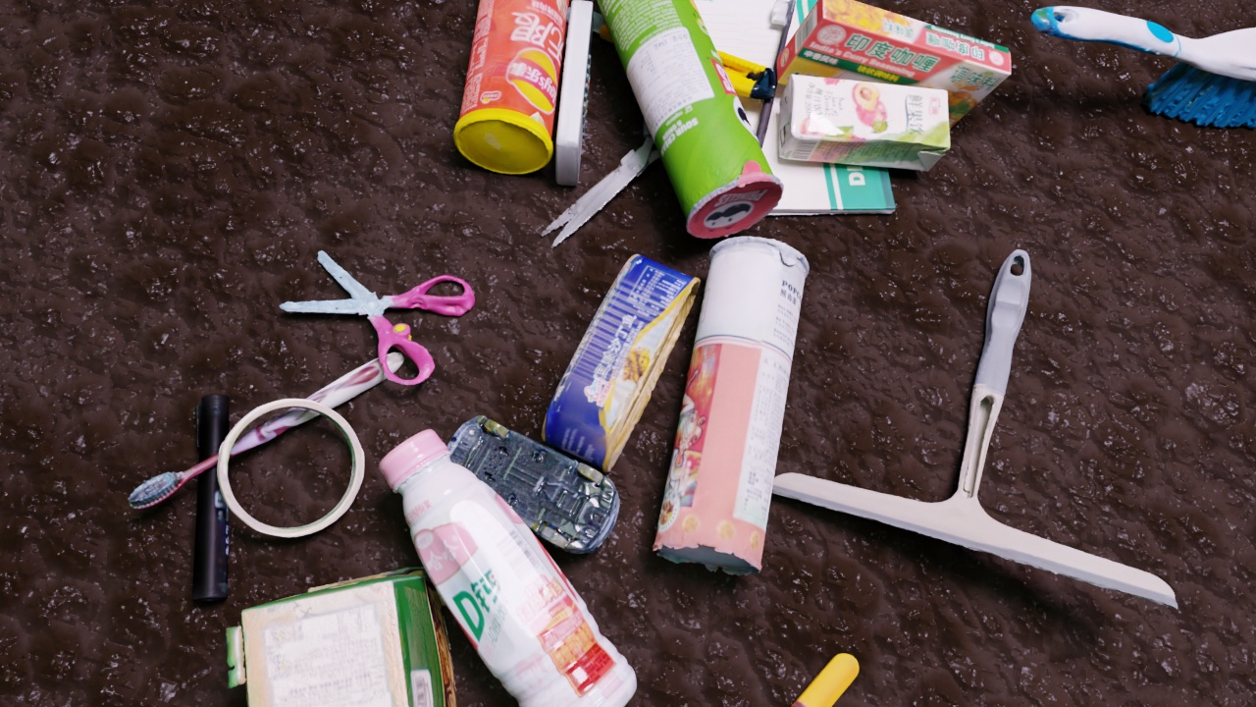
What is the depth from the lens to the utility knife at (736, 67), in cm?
71.2
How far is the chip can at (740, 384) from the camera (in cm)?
59.6
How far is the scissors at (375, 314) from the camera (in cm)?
62.5
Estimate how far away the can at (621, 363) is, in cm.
59.8
